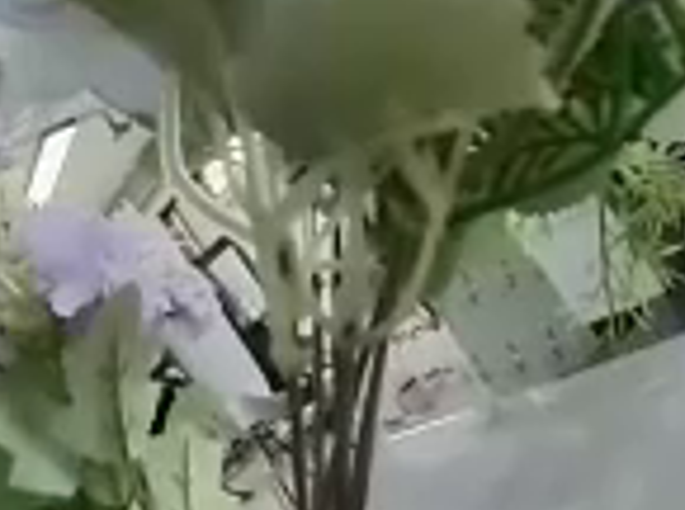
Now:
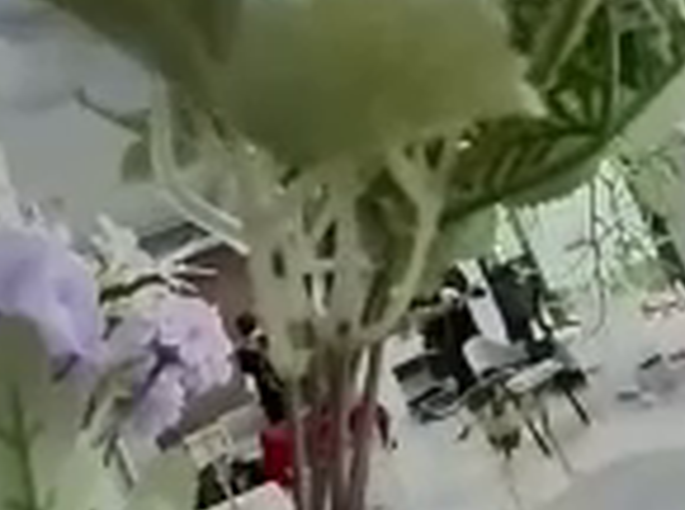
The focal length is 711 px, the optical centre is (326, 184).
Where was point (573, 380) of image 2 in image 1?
hidden
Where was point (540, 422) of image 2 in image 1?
hidden
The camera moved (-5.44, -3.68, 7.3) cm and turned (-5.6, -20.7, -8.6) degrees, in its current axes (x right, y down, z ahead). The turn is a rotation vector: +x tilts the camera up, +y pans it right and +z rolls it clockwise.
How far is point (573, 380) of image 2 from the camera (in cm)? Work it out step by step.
Match in image 1: hidden, so can't triangulate
Depth ≈ 467.2 cm
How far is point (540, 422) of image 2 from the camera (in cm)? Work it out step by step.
Match in image 1: hidden, so can't triangulate
Depth ≈ 441.9 cm
